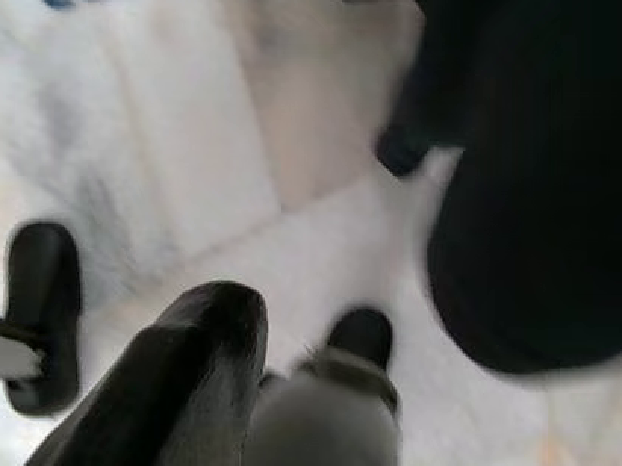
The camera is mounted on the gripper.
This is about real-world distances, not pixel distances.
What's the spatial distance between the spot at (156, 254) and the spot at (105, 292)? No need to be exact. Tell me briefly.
Around 7 cm, point to point.
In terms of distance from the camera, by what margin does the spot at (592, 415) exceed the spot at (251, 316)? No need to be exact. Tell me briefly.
About 51 cm.
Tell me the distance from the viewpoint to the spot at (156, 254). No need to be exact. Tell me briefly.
66 cm.
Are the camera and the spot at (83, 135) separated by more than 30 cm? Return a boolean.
true
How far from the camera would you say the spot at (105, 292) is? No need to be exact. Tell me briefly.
66 cm or so.
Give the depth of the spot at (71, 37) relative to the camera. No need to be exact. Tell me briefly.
About 66 cm from the camera.
